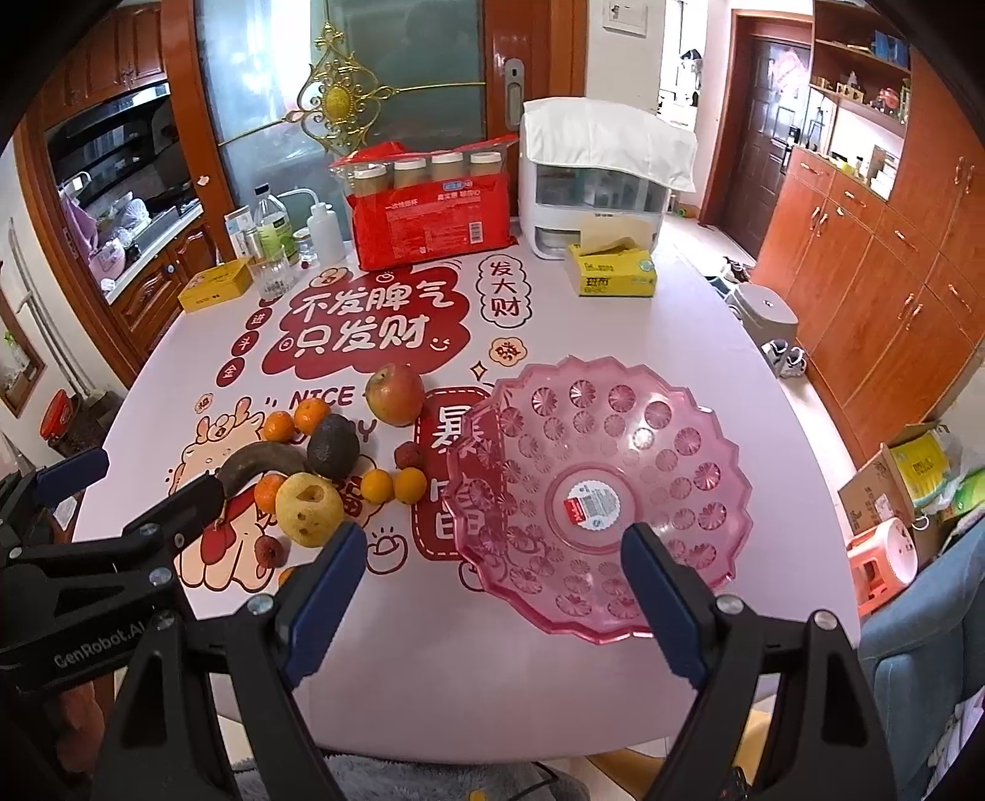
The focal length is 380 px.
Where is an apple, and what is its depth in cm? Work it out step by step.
Location: (394, 390)
Edges: (375, 373), (418, 416)
Span in pixels = √((418 − 375)² + (416 − 373)²) = 61 px
Physical span ≈ 6.8 cm
Depth = focal length × physical span ÷ span in pixels = 380 × 6.8 ÷ 61 = 42.4 cm
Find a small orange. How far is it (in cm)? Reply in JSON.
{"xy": [313, 410], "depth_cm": 39.7}
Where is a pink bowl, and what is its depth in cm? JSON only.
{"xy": [576, 451], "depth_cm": 38.8}
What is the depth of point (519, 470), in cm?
36.4
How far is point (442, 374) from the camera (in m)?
0.469
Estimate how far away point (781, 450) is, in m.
0.388
